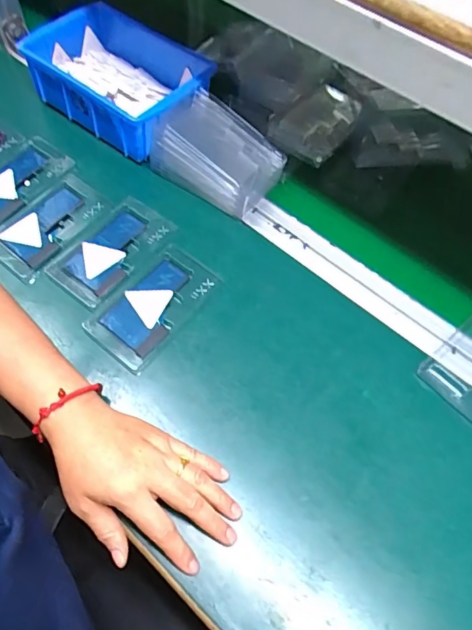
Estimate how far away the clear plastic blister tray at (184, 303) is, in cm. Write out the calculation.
Edges: (197, 260), (108, 352)
True size ≈ 12.4 cm
Size in pixels = √((197 - 108)² + (352 - 260)²) = 128 px
Focal length ≈ 480 px
Depth = focal length · true size / size in pixels = 480 · 12.4 / 128 = 46.5 cm
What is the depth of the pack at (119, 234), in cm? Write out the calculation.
Edges: (66, 290), (154, 211)
True size ≈ 12.3 cm
Size in pixels = √((154 - 66)² + (290 - 211)²) = 118 px
Depth = focal length · true size / size in pixels = 480 · 12.3 / 118 = 50.0 cm
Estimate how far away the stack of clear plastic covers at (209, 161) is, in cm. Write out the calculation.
Edges: (161, 117), (268, 192)
True size ≈ 14.1 cm
Size in pixels = √((268 - 161)² + (192 - 117)²) = 131 px
Depth = focal length · true size / size in pixels = 480 · 14.1 / 131 = 51.7 cm
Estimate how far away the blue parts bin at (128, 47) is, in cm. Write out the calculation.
Edges: (19, 43), (214, 69)
True size ≈ 23.5 cm
Size in pixels = √((214 - 19)² + (69 - 43)²) = 197 px
Depth = focal length · true size / size in pixels = 480 · 23.5 / 197 = 57.3 cm
